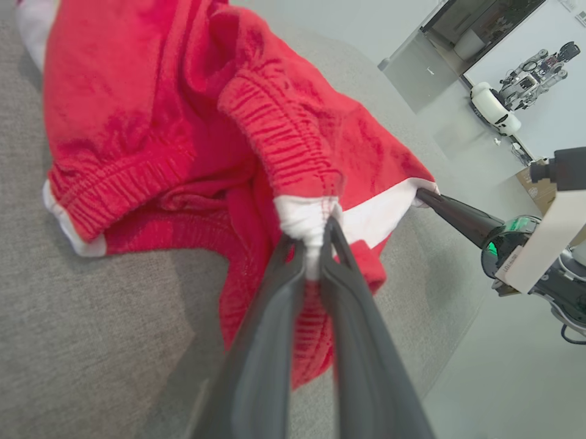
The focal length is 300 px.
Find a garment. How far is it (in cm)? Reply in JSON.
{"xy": [215, 151], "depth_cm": 14.4}
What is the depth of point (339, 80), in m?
0.383
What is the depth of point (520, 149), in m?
3.651
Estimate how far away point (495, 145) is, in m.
3.315
